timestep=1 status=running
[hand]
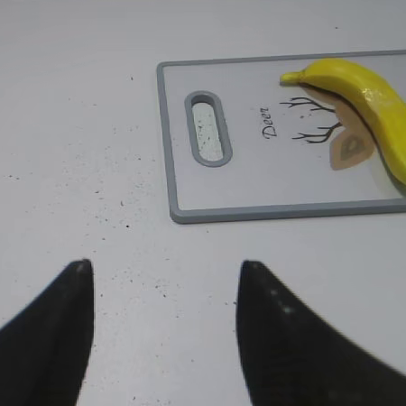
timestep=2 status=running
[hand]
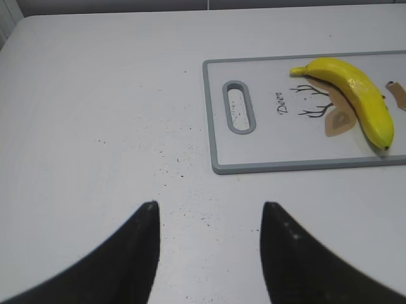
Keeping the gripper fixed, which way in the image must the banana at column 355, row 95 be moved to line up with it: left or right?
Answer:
left
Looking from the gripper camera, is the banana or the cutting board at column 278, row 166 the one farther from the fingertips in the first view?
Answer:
the banana
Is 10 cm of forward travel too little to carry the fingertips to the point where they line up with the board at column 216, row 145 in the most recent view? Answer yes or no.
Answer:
yes
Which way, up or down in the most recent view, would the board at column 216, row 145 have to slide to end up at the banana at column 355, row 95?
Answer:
up
